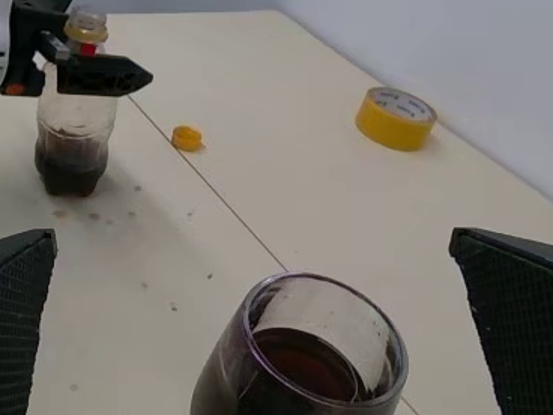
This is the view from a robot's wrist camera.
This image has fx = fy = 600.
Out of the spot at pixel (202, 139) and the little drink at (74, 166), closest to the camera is the little drink at (74, 166).
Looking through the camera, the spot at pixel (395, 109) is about 72.7 cm away.
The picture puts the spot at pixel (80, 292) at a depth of 40.5 cm.
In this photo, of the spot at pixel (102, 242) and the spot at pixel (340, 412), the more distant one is the spot at pixel (102, 242).
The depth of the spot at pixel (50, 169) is 46.5 cm.
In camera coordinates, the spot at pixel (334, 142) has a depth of 69.3 cm.
